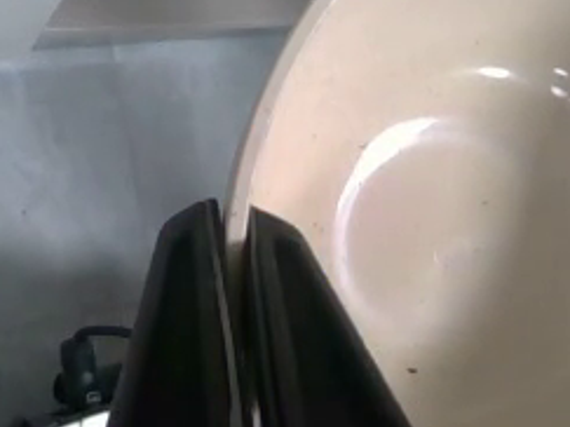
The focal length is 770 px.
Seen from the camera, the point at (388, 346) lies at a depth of 181 millimetres.
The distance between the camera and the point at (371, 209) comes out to 180 millimetres.
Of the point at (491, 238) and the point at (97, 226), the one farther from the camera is the point at (97, 226).
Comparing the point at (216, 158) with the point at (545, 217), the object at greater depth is the point at (216, 158).
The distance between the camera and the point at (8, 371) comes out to 659 millimetres.
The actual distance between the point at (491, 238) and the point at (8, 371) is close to 577 millimetres.
